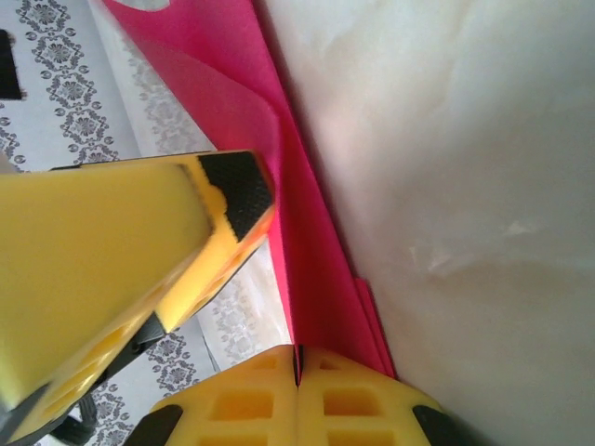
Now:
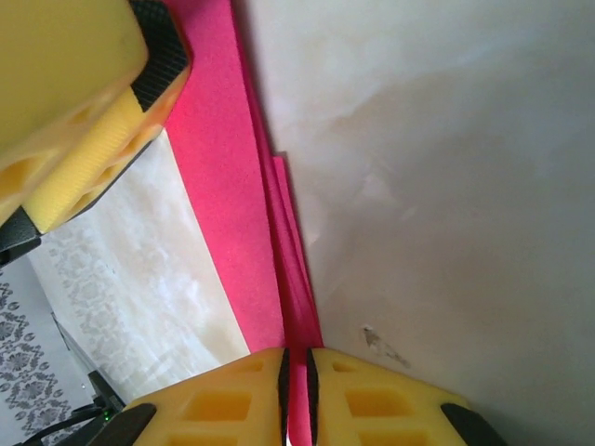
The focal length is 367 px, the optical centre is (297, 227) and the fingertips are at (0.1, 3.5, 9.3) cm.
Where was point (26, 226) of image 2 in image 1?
[157, 326]
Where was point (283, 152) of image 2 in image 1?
[364, 278]
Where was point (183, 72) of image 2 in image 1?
[269, 209]
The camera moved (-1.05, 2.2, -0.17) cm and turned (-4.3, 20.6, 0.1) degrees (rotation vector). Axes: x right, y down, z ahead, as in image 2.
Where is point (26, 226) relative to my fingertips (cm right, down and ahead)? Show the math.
In image 1: (157, 326)
Lens distortion: small
Without the rotation = (157, 326) rotated by (4.3, -20.6, -0.1) degrees = (-22, 317)
Shift in y = 317 − 226 = 91 px
Pixels from centre = 317 − 227 = 90 px
Depth = (focal length × move down − pixels from centre × move ahead) ÷ shift = (367 × 2.2 − 90 × (-0.17)) ÷ 91 = (807.4 − (-15.3)) ÷ 91 = 822.7 ÷ 91 = 9.0 cm
Right of the camera = (x − centre x) × depth ÷ focal length = (26 − 297) × 9.0 ÷ 367 = -6.6 cm
Down from the camera = (y − centre y) × depth ÷ focal length = (226 − 227) × 9.0 ÷ 367 = 0.0 cm
From the fingertips = (right, down, depth) − fingertips = (-6.6, 0.0, 9.0) − (0.1, 3.5, 9.3) = (-6.7, -3.5, -0.3) cm
Is that point where the fingertips would close? no
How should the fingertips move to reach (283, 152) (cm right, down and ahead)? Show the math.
In image 1: (364, 278)
Lens distortion: small
Without the rotation = (364, 278) rotated by (4.3, -20.6, -0.1) degrees = (231, 250)
Shift in y = 250 − 152 = 98 px
Pixels from centre = 250 − 227 = 23 px
Depth = (focal length × move down − pixels from centre × move ahead) ÷ shift = (367 × 2.2 − 23 × (-0.17)) ÷ 98 = (807.4 − (-3.91)) ÷ 98 = 811.31 ÷ 98 = 8.3 cm
Right of the camera = (x − centre x) × depth ÷ focal length = (283 − 297) × 8.3 ÷ 367 = -0.3 cm
Down from the camera = (y − centre y) × depth ÷ focal length = (152 − 227) × 8.3 ÷ 367 = -1.7 cm
From the fingertips = (right, down, depth) − fingertips = (-0.3, -1.7, 8.3) − (0.1, 3.5, 9.3) = (-0.4, -5.2, -1.0) cm
Is that point where the fingertips would close? no
